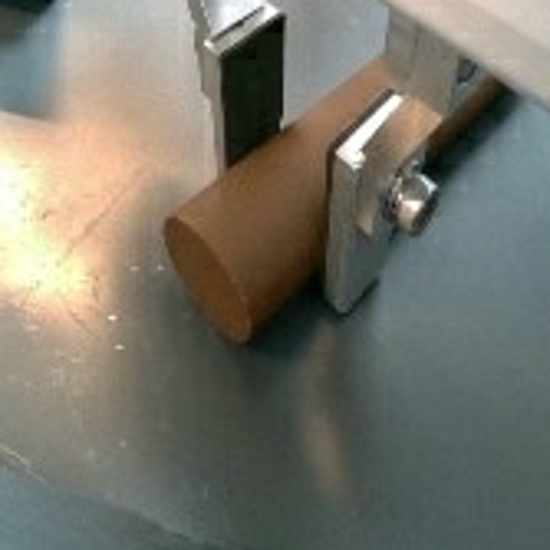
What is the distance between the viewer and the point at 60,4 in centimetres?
21.0

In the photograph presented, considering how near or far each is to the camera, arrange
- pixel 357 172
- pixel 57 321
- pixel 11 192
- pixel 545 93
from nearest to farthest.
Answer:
pixel 545 93 < pixel 357 172 < pixel 57 321 < pixel 11 192

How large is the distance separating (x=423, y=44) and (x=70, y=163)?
4.36 inches

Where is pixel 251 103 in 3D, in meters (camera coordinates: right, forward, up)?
(-0.006, 0.142, 0.035)

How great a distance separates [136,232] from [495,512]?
111 millimetres

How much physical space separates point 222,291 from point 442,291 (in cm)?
6.4

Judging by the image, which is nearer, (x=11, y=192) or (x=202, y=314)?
(x=202, y=314)

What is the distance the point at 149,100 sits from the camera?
0.183m

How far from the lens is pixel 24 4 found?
0.685ft

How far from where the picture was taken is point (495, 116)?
0.188 meters

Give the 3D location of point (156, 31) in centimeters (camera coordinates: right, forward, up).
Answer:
(-4.6, 20.5, 7.1)

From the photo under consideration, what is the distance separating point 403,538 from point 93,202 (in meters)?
0.113

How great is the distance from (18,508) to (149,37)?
5.83 inches

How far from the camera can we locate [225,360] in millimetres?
132

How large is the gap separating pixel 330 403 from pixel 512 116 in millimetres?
116

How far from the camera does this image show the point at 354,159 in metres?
0.113

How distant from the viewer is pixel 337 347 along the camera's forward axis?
13.6 centimetres

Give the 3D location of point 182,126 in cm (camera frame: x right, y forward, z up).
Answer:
(-3.1, 17.7, 3.8)

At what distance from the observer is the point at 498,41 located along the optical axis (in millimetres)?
68

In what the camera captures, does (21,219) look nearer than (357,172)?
No

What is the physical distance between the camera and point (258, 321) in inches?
5.12

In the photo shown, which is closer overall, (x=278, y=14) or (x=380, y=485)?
(x=380, y=485)

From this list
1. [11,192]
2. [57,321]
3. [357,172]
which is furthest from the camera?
[11,192]
